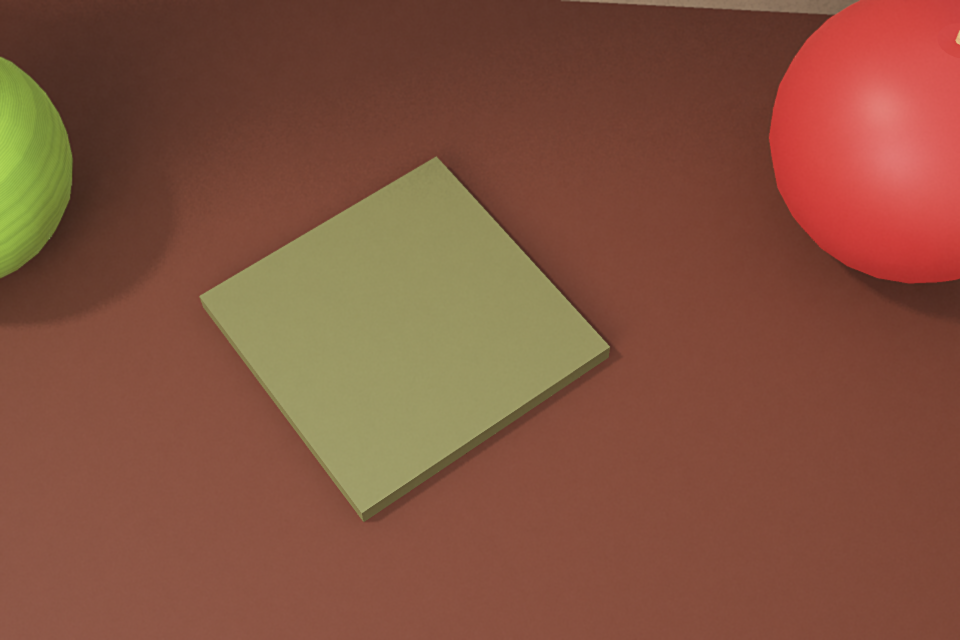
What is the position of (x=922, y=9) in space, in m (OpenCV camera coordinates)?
(0.106, -0.075, 0.332)

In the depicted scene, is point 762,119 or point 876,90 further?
point 762,119

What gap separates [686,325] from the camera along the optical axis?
0.37 meters

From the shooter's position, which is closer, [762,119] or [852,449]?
[852,449]

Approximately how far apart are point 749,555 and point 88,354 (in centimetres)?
17.8

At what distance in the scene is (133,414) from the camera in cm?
35.6

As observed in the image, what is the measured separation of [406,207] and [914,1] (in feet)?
0.47

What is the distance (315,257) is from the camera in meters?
0.37

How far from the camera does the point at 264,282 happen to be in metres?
0.37

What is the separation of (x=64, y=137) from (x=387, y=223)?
0.09 metres

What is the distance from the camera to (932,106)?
31.9 centimetres

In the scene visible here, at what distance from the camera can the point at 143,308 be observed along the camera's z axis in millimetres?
372

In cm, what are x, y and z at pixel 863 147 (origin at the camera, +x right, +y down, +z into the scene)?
(9.0, -4.1, 32.5)

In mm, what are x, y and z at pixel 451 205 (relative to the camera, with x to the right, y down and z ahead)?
(-8, -32, 381)

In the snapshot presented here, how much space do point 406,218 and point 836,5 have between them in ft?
0.49

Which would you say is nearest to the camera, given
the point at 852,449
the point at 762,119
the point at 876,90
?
the point at 876,90

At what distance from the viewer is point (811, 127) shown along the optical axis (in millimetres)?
336

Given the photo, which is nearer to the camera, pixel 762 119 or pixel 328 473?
pixel 328 473

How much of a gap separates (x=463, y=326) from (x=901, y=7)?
0.440ft

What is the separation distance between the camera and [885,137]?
322 mm

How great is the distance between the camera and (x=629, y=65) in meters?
0.41

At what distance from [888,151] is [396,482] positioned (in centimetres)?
14.1

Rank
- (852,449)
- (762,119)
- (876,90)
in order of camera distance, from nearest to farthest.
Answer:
(876,90) < (852,449) < (762,119)
